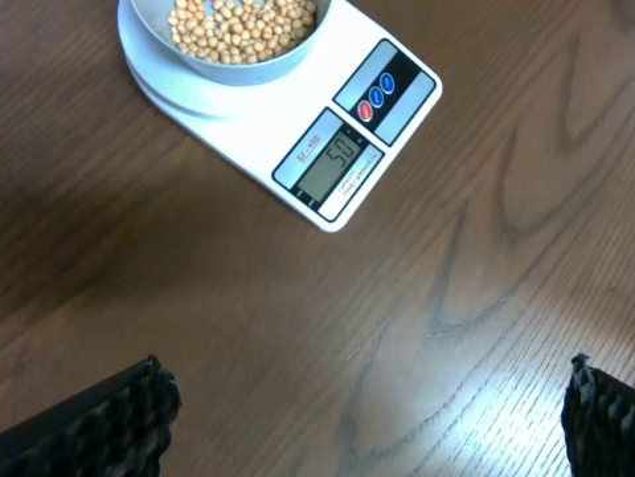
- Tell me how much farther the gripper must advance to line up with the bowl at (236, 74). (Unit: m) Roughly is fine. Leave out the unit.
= 0.20
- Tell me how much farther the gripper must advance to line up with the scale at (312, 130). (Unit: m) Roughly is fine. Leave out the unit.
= 0.24
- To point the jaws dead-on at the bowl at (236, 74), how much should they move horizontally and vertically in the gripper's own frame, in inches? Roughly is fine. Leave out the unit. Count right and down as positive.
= -3, -2
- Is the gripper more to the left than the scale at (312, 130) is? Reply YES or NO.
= NO
